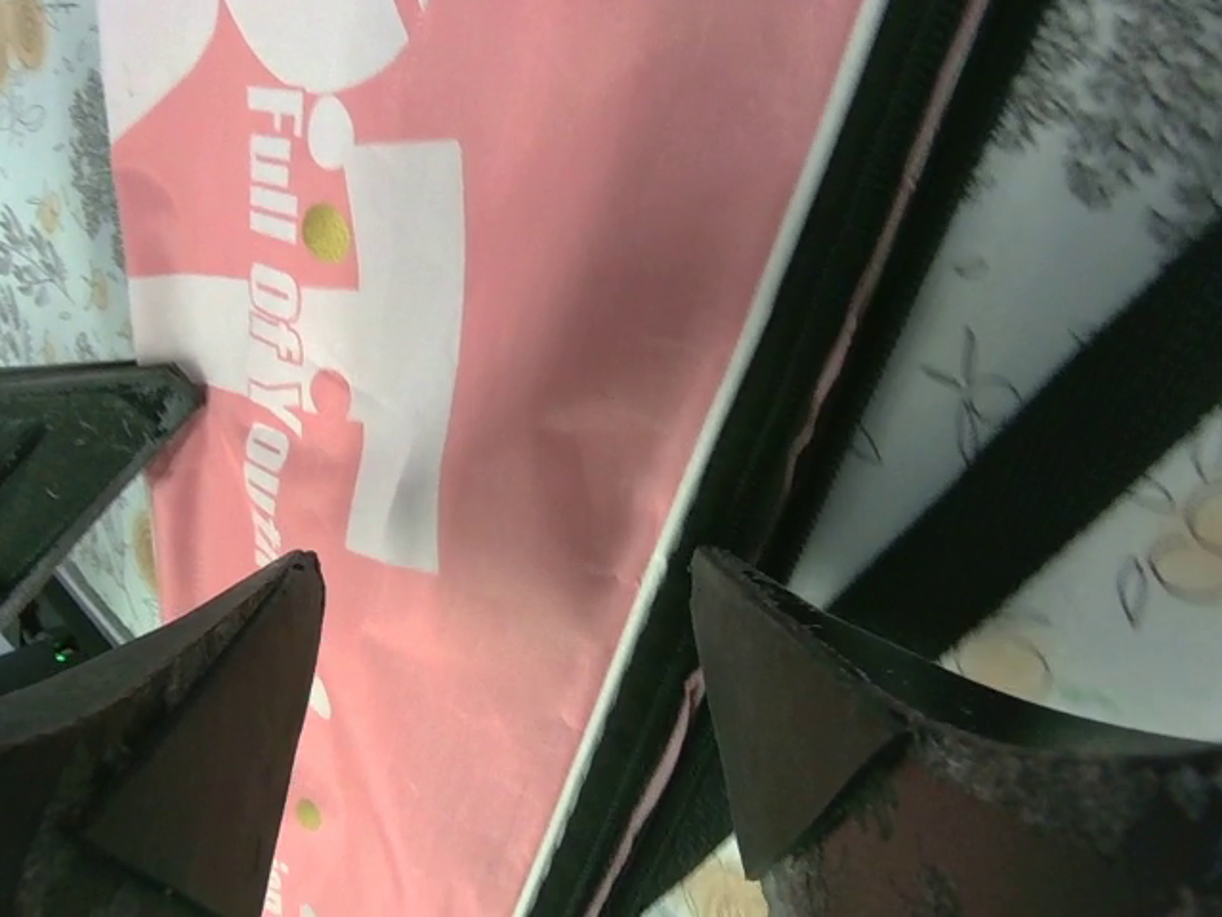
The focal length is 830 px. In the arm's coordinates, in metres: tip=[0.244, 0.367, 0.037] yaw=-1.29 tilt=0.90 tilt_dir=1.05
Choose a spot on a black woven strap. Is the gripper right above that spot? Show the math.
Black woven strap: pixel (1207, 319)
Where the gripper would land: (544, 552)
Error right in the picture ~ 0.090 m
Error up in the picture ~ 0.048 m
Picture right, in the arm's axes = (cos(yaw), sin(yaw)) = (cos(-1.29), sin(-1.29)) = (0.277, -0.961)
Picture up, in the arm's axes = (-sin(yaw), cos(yaw)) = (0.961, 0.277)
Move = error right * picture right + error up * picture up = 0.090 * (0.277, -0.961) + 0.048 * (0.961, 0.277) = (0.071, -0.073) m
Target = tip + move = (0.244, 0.367) + (0.071, -0.073) = (0.315, 0.294) m
Distance to move = sqrt(0.071**2 + (-0.073)**2) = 0.102 m
Lined up (within 0.02 m)? 0.102 >= 0.02, so no
